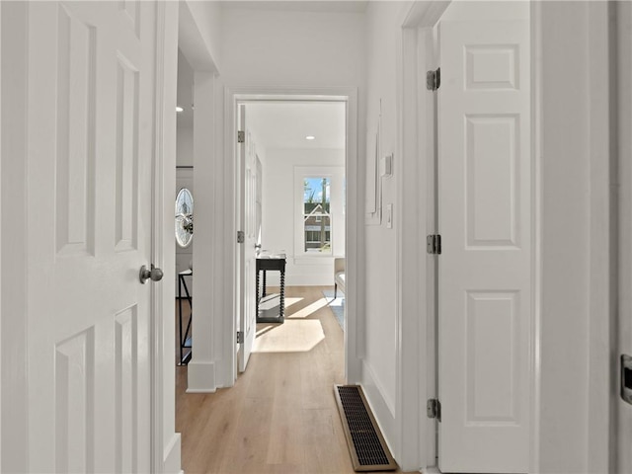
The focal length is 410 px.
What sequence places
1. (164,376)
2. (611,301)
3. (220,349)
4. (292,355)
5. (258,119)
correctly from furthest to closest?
(258,119), (292,355), (220,349), (164,376), (611,301)

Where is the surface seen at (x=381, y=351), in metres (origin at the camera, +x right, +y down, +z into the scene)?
(0.38, 0.66, 2.34)

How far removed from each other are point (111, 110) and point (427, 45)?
1.40 m

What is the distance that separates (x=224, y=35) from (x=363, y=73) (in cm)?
101

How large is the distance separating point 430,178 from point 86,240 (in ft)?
4.66

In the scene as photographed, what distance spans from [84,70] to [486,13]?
186 cm

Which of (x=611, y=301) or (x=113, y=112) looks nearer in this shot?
(x=611, y=301)

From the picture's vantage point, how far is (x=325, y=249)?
8.02m

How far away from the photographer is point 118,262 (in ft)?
4.09

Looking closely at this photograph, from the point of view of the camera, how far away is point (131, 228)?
53.6 inches

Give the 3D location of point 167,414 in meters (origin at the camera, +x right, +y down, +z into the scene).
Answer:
(-0.62, 0.74, 1.70)

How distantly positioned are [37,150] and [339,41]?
2.48 meters

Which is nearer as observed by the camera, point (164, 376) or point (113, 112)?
point (113, 112)

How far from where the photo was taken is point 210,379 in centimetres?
277

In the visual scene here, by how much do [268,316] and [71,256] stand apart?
4.35 meters

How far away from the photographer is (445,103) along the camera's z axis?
1.81m

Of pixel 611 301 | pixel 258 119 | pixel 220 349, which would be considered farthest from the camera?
pixel 258 119

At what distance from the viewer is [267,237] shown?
7.86 metres

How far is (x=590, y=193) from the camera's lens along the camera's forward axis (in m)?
0.60

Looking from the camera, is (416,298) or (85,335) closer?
(85,335)

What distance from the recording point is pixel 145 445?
1.47 metres

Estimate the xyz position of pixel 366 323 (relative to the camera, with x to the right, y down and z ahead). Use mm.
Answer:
(356, 605, 2854)

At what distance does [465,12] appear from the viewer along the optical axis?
79.7 inches
